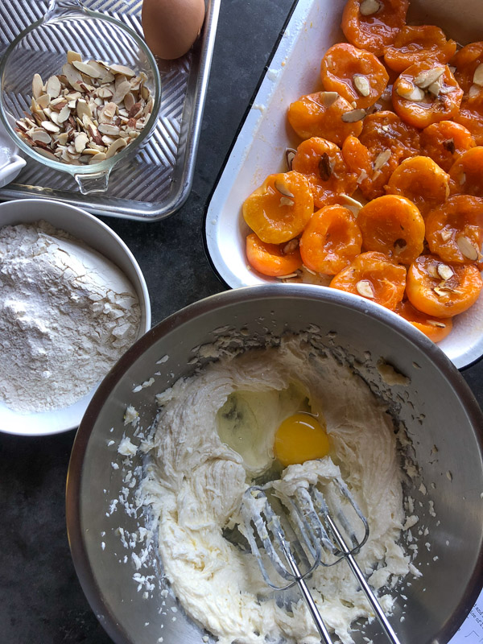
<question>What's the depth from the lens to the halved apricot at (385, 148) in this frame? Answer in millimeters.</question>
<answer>Around 436 millimeters</answer>
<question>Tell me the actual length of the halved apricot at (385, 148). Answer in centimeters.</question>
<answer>Around 5.4 centimeters</answer>
